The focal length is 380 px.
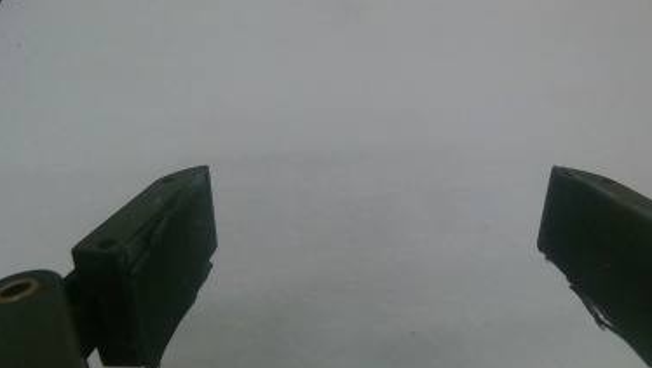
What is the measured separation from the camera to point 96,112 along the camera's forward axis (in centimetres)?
17.9

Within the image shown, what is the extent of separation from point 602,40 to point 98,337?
1.009 feet

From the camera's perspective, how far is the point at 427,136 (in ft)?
0.589

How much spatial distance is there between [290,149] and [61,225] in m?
0.092

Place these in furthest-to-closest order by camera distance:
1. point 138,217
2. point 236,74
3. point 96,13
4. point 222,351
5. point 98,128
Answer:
1. point 96,13
2. point 236,74
3. point 98,128
4. point 222,351
5. point 138,217

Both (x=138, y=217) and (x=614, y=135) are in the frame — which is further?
(x=614, y=135)

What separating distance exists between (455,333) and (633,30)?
26.4cm

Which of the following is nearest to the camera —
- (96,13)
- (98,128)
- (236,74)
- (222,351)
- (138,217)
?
(138,217)

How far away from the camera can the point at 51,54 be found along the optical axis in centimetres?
20.2

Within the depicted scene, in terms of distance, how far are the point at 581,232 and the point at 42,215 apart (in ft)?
0.578

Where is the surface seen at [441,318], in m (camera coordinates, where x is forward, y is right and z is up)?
(0.128, 0.040, -0.046)

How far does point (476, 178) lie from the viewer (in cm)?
16.5

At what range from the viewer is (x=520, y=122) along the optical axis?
7.42 inches

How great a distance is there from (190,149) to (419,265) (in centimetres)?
10.8

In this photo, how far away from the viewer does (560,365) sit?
4.75 inches

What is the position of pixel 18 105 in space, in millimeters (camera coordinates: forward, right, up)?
(180, -144, 37)

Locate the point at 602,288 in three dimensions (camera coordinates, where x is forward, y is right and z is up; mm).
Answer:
(75, 57, -21)

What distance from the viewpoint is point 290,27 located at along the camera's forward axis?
0.229m

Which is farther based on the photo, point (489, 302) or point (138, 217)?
point (489, 302)

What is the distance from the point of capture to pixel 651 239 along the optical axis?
65 millimetres

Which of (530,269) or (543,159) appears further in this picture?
(543,159)

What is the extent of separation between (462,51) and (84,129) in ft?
0.673

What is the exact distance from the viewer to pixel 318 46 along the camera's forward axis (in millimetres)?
218
